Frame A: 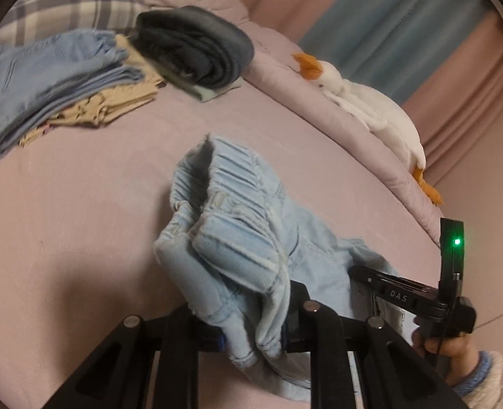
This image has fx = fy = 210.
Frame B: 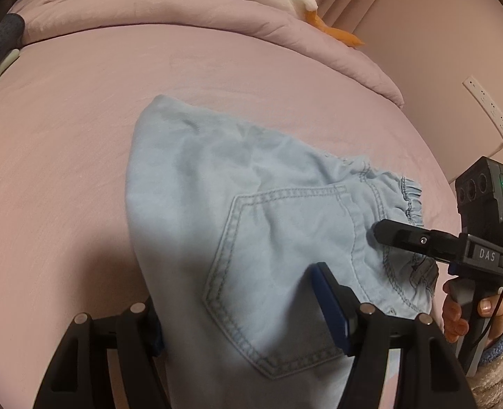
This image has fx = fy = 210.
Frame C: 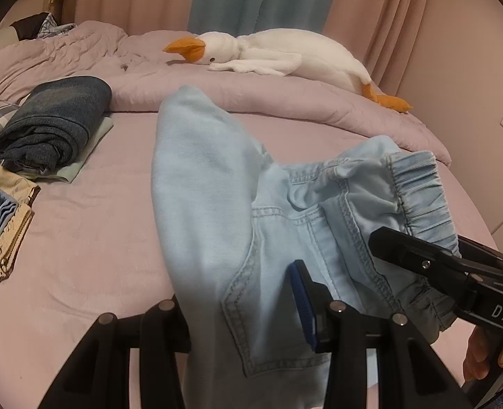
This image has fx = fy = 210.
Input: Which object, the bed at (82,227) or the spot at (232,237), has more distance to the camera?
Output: bed at (82,227)
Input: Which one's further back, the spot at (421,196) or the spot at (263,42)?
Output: spot at (263,42)
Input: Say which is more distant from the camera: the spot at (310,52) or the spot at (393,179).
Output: spot at (310,52)
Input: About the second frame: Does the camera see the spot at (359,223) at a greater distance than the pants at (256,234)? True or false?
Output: True.
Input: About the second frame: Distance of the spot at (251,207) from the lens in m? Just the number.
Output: 0.134
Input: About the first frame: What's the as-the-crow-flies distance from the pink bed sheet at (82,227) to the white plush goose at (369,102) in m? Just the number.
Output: 0.819
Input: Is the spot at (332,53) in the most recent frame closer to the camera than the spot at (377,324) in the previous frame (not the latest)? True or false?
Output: False.
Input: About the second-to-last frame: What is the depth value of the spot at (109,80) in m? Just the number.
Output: 0.152
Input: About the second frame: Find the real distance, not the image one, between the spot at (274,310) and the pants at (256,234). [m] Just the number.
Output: 0.045
